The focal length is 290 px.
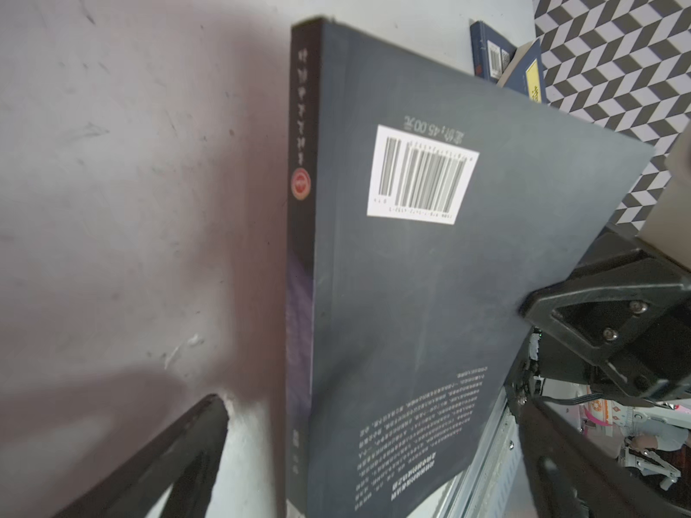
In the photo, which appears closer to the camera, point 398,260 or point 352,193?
point 352,193

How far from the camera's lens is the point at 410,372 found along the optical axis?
134 millimetres

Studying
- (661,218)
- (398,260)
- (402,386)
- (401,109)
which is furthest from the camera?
(661,218)

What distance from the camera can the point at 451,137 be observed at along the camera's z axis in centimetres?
9.3

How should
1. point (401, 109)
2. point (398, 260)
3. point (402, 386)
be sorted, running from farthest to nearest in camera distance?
point (402, 386) → point (398, 260) → point (401, 109)

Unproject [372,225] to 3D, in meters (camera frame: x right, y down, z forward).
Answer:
(0.008, -0.010, 0.090)

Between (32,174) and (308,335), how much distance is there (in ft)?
0.289

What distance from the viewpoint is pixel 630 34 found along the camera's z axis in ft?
1.530

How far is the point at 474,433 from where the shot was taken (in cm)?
20.4

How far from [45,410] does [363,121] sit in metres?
0.113

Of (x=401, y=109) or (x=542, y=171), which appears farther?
(x=542, y=171)

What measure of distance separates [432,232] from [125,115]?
0.111 meters

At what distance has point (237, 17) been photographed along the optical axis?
0.430 ft

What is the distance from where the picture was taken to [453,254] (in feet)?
0.384

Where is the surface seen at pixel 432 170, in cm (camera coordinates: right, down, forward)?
(2.8, -2.7, 9.4)

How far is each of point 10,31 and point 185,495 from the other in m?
0.129

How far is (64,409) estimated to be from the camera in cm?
8.2

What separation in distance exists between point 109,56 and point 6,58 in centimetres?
2.5

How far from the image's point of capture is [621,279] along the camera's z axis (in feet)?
0.520

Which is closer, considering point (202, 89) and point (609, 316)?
point (202, 89)

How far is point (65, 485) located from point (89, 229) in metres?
0.068

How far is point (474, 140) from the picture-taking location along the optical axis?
98 mm

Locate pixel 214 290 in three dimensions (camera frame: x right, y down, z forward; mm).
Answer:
(-51, 12, 115)
